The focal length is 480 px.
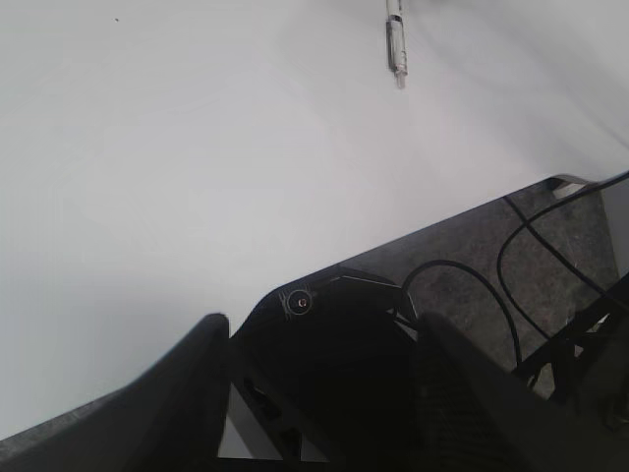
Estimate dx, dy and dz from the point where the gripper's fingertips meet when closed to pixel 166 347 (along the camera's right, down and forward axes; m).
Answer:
(-0.111, 0.061, 0.235)

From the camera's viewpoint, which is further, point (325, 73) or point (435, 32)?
point (435, 32)

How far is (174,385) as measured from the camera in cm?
8.4

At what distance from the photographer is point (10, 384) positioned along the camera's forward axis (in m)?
0.32

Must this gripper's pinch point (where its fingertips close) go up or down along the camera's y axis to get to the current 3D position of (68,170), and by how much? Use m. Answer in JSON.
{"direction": "up", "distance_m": 0.067}

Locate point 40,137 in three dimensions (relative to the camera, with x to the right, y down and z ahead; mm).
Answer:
(-191, -58, 340)

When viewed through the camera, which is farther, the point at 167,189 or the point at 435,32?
the point at 435,32

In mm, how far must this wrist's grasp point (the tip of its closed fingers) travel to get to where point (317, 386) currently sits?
662

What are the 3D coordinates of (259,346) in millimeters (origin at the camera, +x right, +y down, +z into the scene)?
(-100, 227, 871)

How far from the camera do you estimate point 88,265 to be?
343mm

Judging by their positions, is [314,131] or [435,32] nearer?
[314,131]

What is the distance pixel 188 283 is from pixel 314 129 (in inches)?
6.31

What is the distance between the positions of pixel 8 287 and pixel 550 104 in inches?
19.47

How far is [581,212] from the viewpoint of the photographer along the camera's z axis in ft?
4.48

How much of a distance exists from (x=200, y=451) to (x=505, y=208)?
4.302 feet

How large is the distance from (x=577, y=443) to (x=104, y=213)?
1.116ft

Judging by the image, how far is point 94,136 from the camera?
35.0 centimetres

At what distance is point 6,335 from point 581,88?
552 mm

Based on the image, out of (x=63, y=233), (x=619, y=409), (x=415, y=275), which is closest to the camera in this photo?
(x=63, y=233)

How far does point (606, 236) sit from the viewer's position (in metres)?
1.38

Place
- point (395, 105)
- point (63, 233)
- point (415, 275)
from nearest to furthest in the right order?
point (63, 233), point (395, 105), point (415, 275)

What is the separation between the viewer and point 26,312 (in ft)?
1.08

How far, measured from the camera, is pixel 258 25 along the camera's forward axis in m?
0.40

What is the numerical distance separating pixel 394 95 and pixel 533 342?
3.560 feet

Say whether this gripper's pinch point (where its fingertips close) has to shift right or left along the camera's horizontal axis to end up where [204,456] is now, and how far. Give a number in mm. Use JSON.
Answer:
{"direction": "left", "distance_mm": 24}

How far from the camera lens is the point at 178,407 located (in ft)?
0.26

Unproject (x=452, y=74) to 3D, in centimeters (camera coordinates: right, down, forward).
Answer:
(12.7, -13.5, 45.0)
